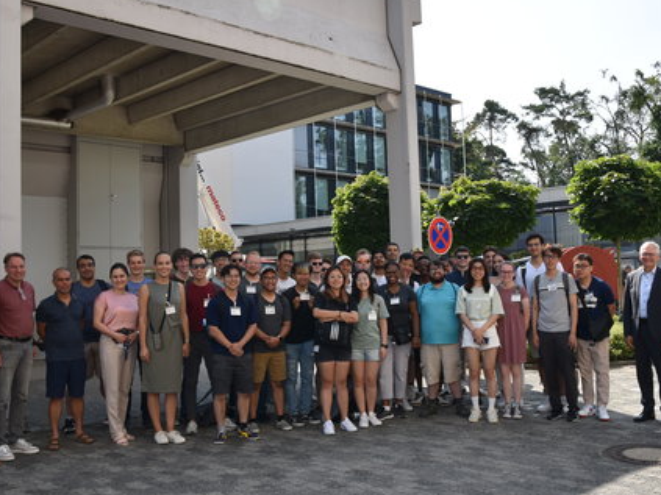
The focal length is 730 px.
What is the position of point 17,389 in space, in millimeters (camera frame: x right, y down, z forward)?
(-3000, 1369, 7236)

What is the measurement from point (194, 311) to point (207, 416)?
1.26m

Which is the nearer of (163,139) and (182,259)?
(182,259)

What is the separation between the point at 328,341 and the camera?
7807 mm

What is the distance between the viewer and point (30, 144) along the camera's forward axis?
49.4ft

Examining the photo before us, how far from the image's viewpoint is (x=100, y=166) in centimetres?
1593

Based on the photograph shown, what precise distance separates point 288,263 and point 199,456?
262 cm

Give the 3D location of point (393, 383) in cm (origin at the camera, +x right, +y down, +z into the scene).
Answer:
(74, 161, 864)

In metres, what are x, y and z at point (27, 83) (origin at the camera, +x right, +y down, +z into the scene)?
(-5.51, -2.99, 13.73)

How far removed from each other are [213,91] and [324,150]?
42.9 meters

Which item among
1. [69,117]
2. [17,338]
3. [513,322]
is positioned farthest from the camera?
[69,117]

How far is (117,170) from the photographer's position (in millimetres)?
16176

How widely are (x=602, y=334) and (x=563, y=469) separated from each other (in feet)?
8.32

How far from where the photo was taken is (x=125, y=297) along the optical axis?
7614mm

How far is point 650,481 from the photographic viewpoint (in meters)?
5.45

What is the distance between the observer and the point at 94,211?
621 inches

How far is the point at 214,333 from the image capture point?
7.39m

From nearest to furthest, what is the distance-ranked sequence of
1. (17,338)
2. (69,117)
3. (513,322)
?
1. (17,338)
2. (513,322)
3. (69,117)

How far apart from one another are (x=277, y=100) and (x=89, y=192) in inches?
195

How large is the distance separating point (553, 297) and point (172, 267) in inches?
167

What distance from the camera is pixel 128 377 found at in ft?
25.3

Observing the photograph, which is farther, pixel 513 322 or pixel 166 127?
pixel 166 127

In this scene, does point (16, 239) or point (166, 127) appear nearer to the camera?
point (16, 239)
